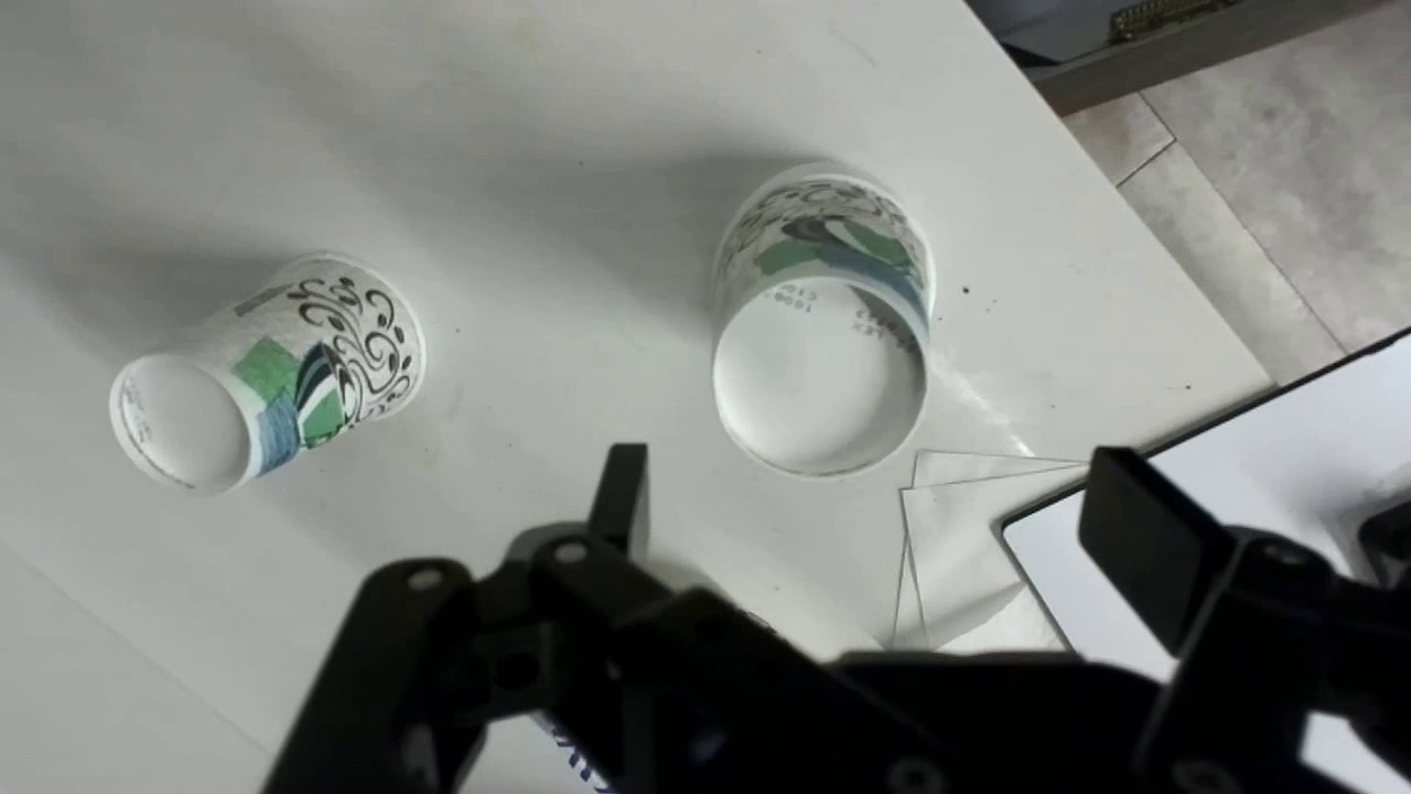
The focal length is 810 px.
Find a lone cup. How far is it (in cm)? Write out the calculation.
Position in the image: (332, 353)
Endpoints: (227, 307), (306, 451)
Size in the image = sqrt((306 - 227)**2 + (451 - 307)**2) = 164 px
Real size ~ 6.7 cm
Depth = focal length * real size / size in the image = 810 * 6.7 / 164 = 33.1 cm
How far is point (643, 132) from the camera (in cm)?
35.8
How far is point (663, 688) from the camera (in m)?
0.090
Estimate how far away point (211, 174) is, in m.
0.390
